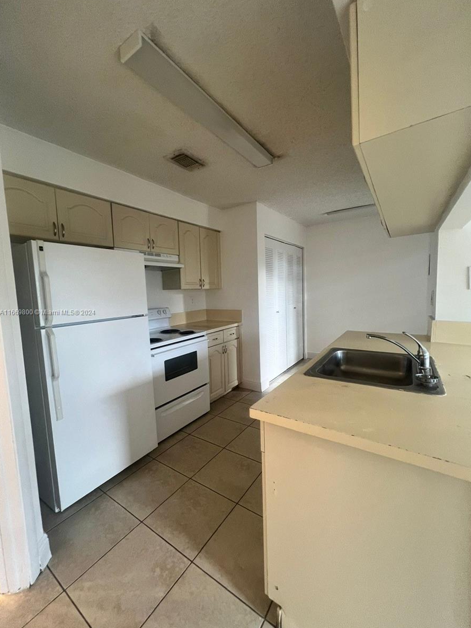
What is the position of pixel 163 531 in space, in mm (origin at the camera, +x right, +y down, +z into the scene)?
(-415, 1247, 1428)

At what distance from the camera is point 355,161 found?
7.35ft

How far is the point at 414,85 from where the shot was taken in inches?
24.2

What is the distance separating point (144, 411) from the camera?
197 cm

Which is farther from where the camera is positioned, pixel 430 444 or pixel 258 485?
pixel 258 485

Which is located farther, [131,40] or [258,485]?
[258,485]

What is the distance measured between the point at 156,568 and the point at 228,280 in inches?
109

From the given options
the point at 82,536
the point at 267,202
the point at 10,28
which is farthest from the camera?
the point at 267,202

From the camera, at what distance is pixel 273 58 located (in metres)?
1.20

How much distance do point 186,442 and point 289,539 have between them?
5.02 feet

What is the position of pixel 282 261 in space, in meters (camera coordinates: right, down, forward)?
(0.71, -0.81, 3.76)

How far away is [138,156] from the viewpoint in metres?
2.00

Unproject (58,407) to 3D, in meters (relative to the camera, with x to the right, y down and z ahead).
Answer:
(-1.05, 0.55, 1.46)

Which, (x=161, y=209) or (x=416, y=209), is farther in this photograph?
(x=161, y=209)

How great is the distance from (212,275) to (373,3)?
2.79 m

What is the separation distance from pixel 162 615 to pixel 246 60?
255 cm

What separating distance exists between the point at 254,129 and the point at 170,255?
1442 mm

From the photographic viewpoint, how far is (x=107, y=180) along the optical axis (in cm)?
213

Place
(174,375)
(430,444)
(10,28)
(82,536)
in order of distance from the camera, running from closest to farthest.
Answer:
(430,444) < (10,28) < (82,536) < (174,375)

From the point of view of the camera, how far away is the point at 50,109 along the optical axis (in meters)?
1.47

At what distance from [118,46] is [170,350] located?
1933 millimetres

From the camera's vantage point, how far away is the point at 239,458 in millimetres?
2014

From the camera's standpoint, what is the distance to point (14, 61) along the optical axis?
1168 millimetres
